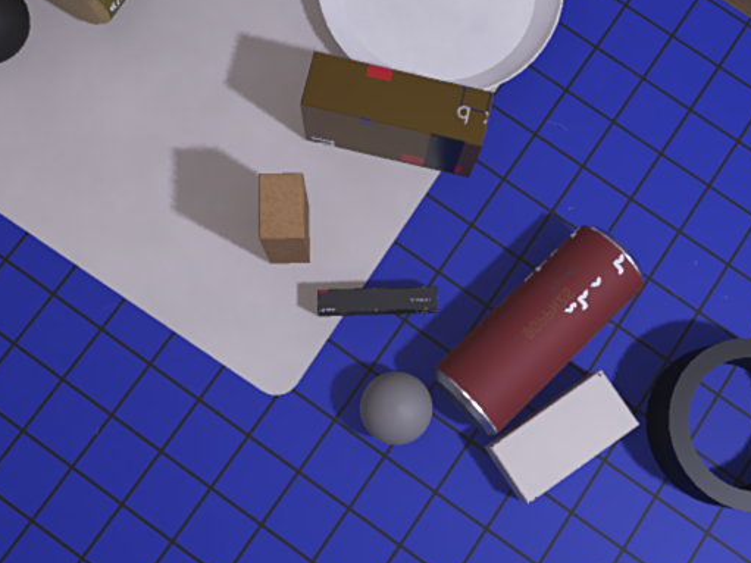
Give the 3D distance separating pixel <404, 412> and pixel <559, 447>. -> 9.4 centimeters
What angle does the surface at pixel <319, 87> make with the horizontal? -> 0 deg
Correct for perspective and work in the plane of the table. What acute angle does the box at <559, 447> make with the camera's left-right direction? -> 34 deg
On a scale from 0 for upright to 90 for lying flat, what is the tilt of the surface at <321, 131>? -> 0 deg
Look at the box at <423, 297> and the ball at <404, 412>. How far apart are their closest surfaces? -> 3.7 centimeters
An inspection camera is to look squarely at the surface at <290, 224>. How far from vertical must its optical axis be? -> 0 deg
